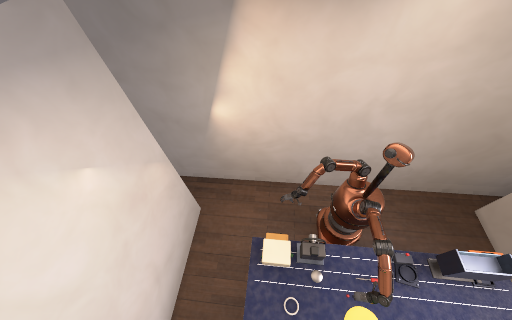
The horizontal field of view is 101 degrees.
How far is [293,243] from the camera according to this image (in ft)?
6.053

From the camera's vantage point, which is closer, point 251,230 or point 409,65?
point 409,65

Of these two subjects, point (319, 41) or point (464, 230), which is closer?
point (319, 41)

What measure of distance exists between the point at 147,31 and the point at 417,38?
1.843 m

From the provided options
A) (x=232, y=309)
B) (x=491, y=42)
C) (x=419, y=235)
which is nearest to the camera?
(x=491, y=42)

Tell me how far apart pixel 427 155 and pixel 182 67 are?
2605 millimetres

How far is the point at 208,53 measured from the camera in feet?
5.274

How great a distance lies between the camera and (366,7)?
1.271 meters

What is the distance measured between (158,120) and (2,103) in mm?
1518

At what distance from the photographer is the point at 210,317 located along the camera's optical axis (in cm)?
217.9

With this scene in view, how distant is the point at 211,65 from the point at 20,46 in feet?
3.534

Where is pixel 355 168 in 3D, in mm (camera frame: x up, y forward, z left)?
(-66, 1647, -775)

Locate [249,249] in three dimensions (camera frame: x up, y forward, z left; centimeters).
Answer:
(-107.8, 254.6, 7.8)

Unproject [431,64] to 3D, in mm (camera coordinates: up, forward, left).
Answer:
(678, 1501, -1246)

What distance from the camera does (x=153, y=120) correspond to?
2280 mm

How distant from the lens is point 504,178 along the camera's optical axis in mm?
2457

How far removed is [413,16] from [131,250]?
7.907 ft

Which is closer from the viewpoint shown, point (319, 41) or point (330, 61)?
point (319, 41)

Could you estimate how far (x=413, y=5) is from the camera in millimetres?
1240

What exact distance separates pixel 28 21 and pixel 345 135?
2.268m

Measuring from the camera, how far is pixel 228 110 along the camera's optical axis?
2.052 meters

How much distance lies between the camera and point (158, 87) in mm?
1916

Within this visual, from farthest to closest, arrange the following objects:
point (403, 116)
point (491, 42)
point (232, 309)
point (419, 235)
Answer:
point (419, 235), point (232, 309), point (403, 116), point (491, 42)
